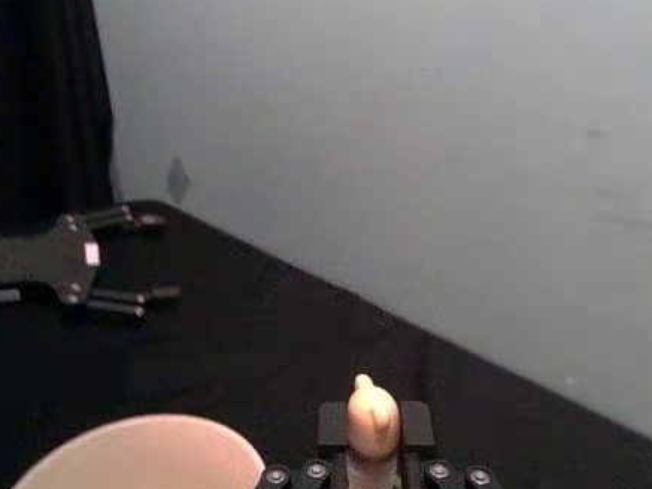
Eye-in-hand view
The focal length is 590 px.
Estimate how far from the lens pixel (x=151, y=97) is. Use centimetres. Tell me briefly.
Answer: The z-distance from the camera to pixel (x=151, y=97) is 88.4 centimetres.
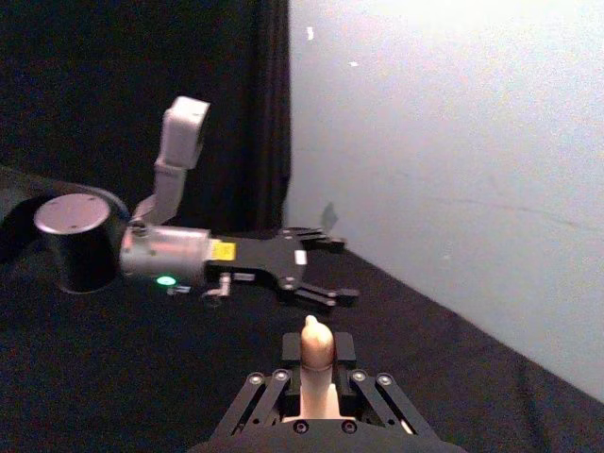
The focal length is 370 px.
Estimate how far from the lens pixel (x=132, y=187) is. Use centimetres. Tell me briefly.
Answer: The z-distance from the camera to pixel (x=132, y=187) is 90.9 centimetres.
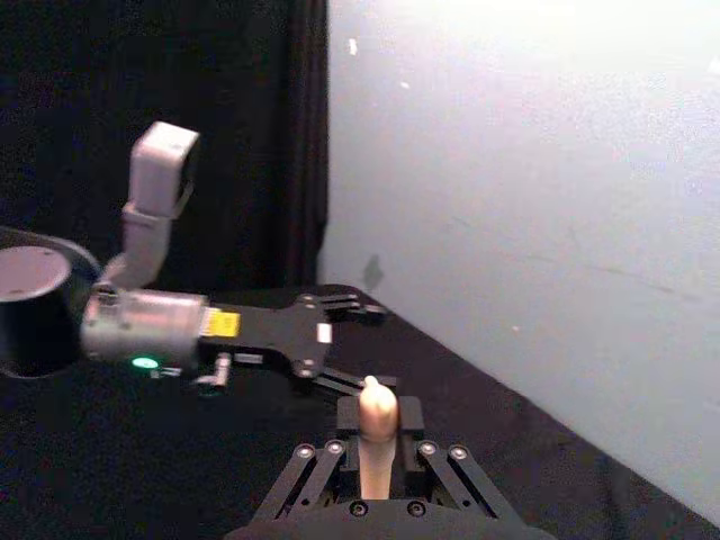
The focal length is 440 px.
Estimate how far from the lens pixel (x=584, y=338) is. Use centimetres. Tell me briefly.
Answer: The z-distance from the camera to pixel (x=584, y=338) is 46.3 centimetres.
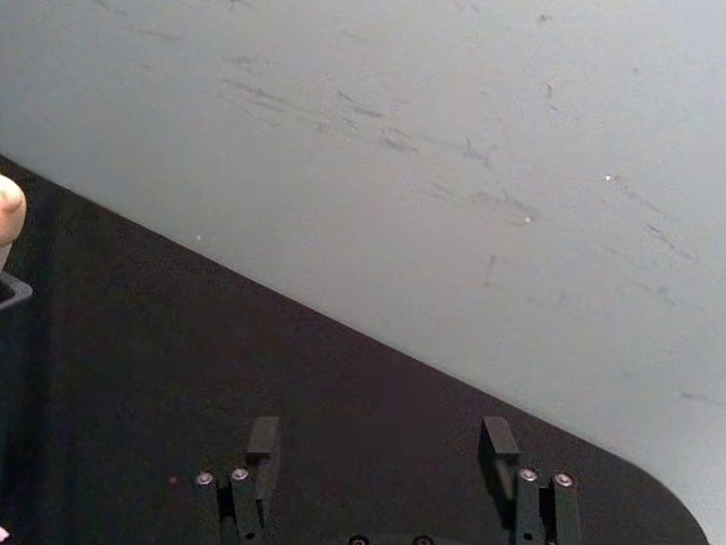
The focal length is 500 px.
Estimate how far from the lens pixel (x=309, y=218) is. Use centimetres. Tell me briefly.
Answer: The z-distance from the camera to pixel (x=309, y=218) is 43.6 centimetres.
